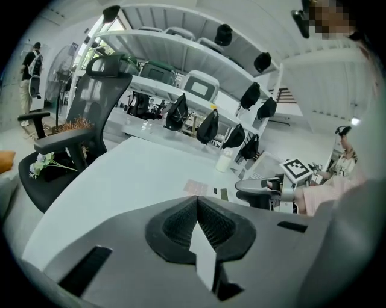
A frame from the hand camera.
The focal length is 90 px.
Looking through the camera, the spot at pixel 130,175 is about 22.7 centimetres away.
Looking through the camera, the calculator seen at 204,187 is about 31.2 centimetres away.
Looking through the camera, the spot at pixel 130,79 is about 38.8 centimetres away.
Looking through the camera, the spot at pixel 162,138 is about 69.9 centimetres away.
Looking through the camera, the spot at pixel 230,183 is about 40.8 centimetres away.
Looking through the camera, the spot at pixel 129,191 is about 18.1 centimetres away.
